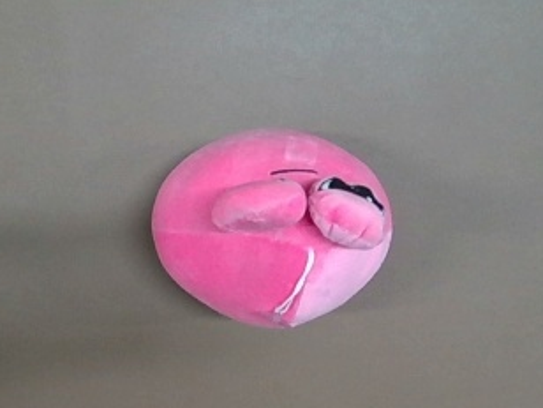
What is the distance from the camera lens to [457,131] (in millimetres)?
620

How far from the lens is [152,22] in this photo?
1.925ft

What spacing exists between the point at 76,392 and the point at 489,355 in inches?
15.57

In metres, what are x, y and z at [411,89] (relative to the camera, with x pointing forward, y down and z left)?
(0.611, -0.097, -0.120)

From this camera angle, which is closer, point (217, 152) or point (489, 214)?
point (217, 152)

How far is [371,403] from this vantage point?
0.649m

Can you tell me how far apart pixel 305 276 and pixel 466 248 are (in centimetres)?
22.1

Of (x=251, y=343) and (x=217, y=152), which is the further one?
(x=251, y=343)

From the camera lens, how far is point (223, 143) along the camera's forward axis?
1.744 ft

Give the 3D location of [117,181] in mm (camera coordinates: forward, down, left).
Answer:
(602, -19, 136)

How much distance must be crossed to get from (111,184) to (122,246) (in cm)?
5.6

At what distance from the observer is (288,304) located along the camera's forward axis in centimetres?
49.0

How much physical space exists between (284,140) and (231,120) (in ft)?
0.328

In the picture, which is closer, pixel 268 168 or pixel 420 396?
pixel 268 168

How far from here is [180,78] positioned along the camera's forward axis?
0.594m

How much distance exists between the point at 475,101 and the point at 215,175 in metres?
0.257

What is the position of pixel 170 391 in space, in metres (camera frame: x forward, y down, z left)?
(0.632, 0.178, 0.097)

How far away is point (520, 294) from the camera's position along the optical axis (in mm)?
646

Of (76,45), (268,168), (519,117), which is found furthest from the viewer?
(519,117)

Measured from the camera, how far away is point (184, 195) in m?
0.511

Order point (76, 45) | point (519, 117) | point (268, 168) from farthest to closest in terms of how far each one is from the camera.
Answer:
point (519, 117), point (76, 45), point (268, 168)

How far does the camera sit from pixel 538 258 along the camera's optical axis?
0.642 metres

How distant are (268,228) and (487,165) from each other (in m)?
0.268
